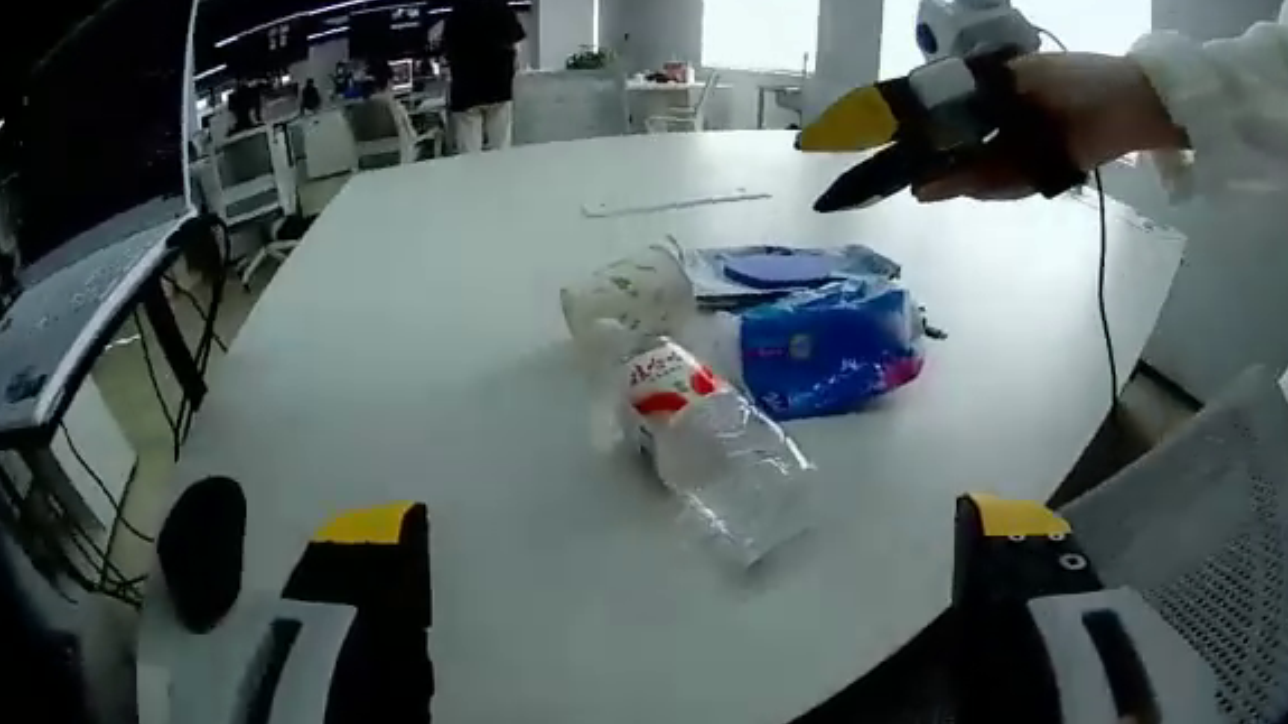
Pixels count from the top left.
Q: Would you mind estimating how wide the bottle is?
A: 58 millimetres.
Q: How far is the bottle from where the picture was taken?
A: 203 millimetres.
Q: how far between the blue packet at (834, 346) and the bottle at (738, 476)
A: 147 millimetres.
